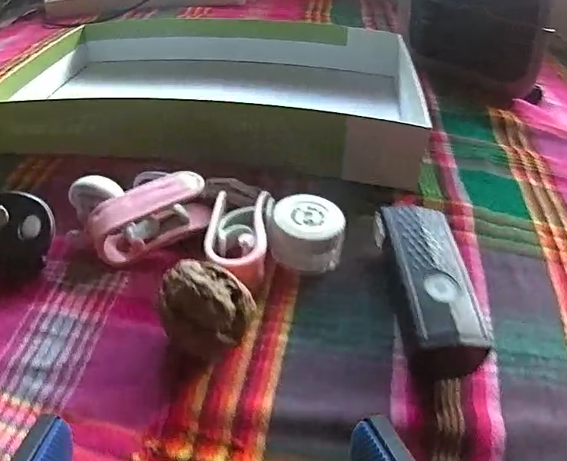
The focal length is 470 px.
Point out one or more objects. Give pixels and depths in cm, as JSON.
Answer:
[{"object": "shallow green cardboard box", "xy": [181, 137], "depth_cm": 21.9}]

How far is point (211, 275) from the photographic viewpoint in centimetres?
13.8

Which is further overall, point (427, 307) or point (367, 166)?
point (367, 166)

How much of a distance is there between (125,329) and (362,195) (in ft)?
0.40

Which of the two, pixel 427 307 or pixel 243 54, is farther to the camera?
pixel 243 54

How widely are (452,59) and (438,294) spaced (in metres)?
0.25

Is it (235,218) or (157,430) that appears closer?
(157,430)

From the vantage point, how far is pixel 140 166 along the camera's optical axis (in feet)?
0.74

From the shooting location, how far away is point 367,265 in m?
0.18

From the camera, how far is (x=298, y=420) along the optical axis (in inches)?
5.15

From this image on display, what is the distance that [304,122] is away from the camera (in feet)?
0.68

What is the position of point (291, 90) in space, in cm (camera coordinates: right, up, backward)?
(0.7, 9.2, -29.9)

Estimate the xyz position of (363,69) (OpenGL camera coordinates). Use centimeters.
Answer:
(6.1, 11.7, -32.6)

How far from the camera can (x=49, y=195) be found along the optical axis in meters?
0.21

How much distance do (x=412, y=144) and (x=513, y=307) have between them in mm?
83

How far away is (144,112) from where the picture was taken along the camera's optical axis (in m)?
0.21

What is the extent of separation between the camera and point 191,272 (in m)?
0.14

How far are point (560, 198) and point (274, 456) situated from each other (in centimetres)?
21.5
